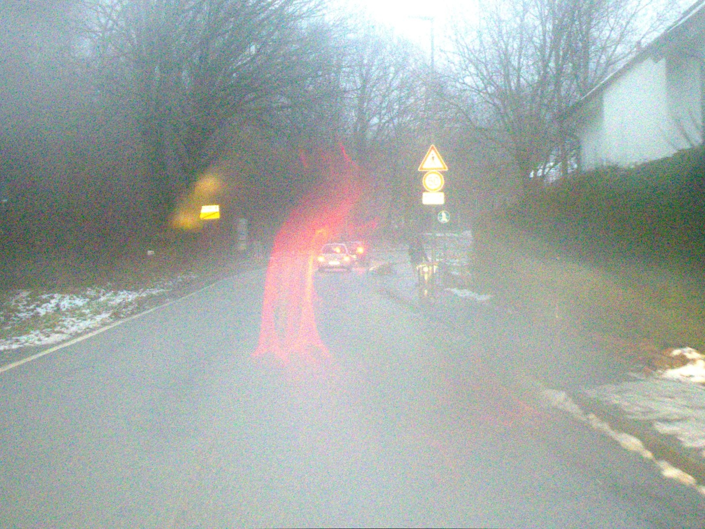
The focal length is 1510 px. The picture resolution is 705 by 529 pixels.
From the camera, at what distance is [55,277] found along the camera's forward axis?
4182 cm

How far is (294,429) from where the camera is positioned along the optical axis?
12569mm

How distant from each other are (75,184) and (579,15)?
15794mm

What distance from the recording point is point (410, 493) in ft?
30.7

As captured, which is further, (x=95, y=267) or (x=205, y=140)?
(x=205, y=140)

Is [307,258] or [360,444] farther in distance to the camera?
[307,258]

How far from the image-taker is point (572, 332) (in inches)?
889

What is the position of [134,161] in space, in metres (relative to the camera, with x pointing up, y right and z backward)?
(3.32, -7.05, -48.88)

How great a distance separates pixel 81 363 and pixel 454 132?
994 inches

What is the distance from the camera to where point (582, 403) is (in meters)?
13.9

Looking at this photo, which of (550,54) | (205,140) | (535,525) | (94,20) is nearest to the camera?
(535,525)

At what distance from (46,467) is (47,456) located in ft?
1.83

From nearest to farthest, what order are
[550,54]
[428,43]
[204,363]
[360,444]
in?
[360,444]
[204,363]
[428,43]
[550,54]

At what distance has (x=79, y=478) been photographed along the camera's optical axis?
9876 millimetres

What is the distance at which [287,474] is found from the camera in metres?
10.2

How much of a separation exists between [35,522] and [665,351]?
10264mm

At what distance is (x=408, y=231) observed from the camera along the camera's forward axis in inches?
1697

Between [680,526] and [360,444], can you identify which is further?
[360,444]

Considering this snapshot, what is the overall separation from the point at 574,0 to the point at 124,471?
119 feet

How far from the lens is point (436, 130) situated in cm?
4301

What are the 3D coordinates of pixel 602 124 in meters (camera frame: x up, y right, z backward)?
(3.53, 6.38, -38.36)

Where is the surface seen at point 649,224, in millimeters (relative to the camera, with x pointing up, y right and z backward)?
(460, 3395, -17208)

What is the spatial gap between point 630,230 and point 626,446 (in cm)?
717
